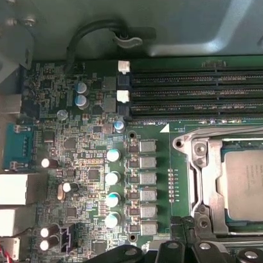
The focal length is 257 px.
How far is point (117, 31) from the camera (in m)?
0.160
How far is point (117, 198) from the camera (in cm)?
16.2
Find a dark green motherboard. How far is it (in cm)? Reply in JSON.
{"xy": [155, 153], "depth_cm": 17.2}
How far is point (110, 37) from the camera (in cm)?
16.5
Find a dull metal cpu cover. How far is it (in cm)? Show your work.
Position in the image: (256, 179)
Edge pixels: (253, 150), (256, 221)
Apparent size = √((256 − 253)² + (221 − 150)²) = 71 px
Actual size ≈ 4.3 cm
Depth = focal length × actual size / apparent size = 257 × 4.3 / 71 = 15.6 cm
